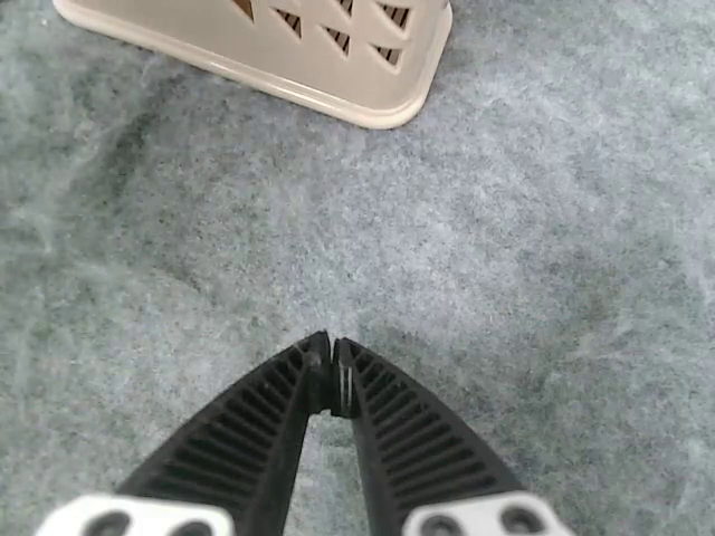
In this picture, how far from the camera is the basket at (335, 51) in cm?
15.8 centimeters
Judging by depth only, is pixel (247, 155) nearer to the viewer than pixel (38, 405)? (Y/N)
N
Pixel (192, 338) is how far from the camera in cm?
15.5 centimeters
